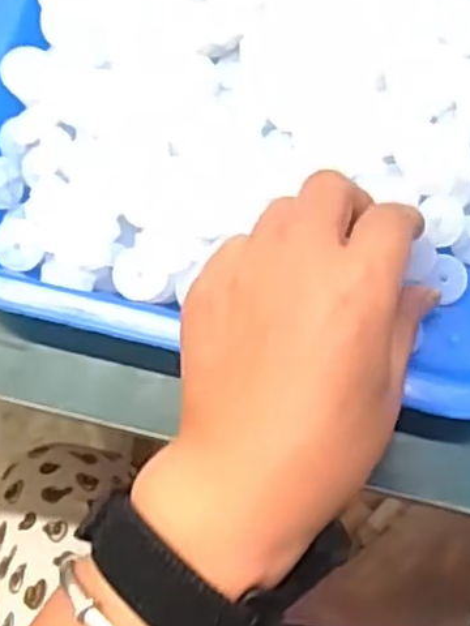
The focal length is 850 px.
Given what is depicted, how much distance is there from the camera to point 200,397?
280 millimetres

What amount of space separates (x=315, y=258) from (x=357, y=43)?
126mm

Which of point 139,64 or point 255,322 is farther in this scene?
point 139,64

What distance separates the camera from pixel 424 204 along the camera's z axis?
34.8 cm

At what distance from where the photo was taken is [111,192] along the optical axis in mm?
364

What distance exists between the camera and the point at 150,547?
25.6 centimetres

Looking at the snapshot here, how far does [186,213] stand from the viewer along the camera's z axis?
36.2cm

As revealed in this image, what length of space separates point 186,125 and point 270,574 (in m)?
0.200

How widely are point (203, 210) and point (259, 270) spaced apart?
0.275 feet

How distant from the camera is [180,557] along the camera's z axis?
0.819 feet

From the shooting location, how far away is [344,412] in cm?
26.6

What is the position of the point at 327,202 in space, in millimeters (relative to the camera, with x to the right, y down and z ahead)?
(33, -38, 299)

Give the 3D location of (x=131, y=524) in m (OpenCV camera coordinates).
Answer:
(-0.032, 0.067, 0.265)

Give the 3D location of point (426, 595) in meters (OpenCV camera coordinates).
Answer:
(0.183, 0.271, 0.777)

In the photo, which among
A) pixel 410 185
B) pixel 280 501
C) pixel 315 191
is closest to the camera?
pixel 280 501

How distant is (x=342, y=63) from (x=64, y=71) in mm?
117

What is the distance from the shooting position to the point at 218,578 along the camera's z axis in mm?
249

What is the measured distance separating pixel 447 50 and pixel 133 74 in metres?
0.133

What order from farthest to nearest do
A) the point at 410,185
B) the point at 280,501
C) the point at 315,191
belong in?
the point at 410,185 > the point at 315,191 > the point at 280,501

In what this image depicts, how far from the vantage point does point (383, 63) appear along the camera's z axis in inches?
13.96

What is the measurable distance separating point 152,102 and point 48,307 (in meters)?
0.099

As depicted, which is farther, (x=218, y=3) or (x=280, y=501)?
(x=218, y=3)
